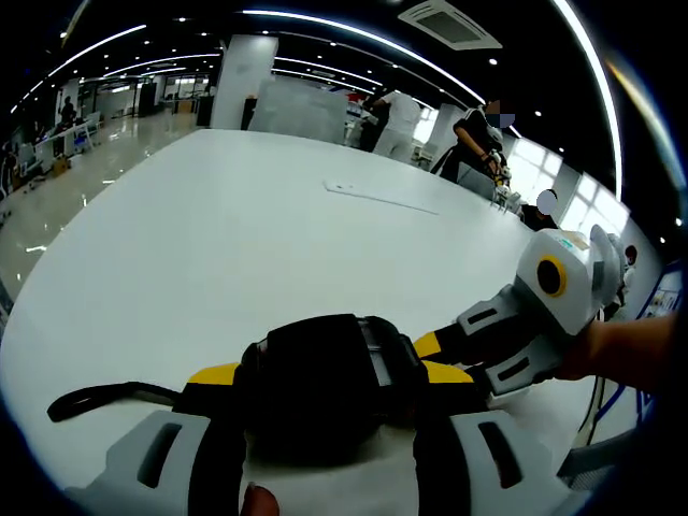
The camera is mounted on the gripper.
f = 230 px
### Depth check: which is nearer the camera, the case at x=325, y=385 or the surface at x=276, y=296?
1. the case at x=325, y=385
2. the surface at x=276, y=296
1

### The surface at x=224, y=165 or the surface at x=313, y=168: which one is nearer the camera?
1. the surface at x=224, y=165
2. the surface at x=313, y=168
1

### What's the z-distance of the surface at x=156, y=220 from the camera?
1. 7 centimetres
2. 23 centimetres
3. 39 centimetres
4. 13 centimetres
2

